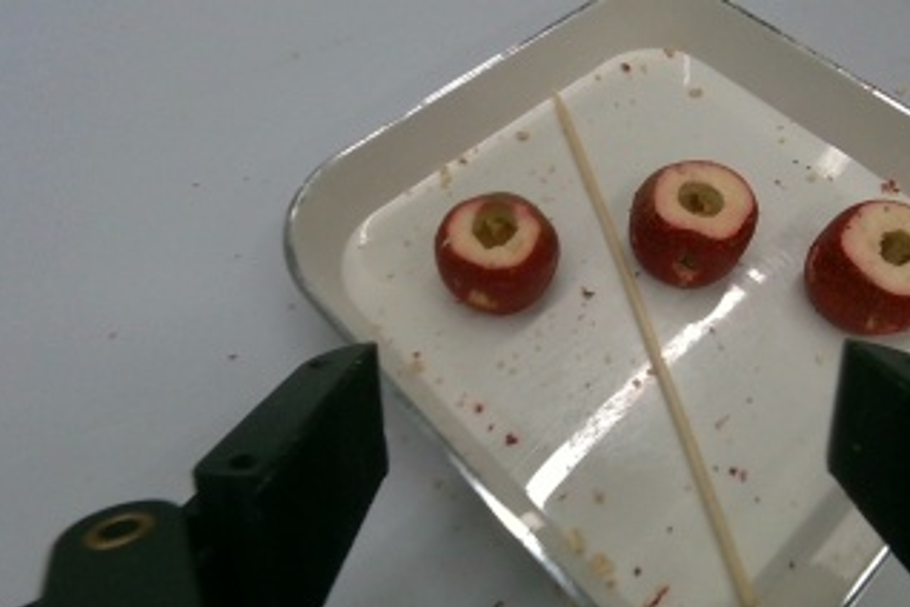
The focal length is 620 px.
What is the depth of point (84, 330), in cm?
15.5
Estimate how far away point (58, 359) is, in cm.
15.1
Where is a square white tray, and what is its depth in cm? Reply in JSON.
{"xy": [353, 178], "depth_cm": 16.0}
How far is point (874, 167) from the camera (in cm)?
17.4
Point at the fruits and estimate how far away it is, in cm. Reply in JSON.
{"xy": [493, 256], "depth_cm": 14.0}
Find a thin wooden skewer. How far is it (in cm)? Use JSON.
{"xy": [651, 350], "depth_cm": 14.7}
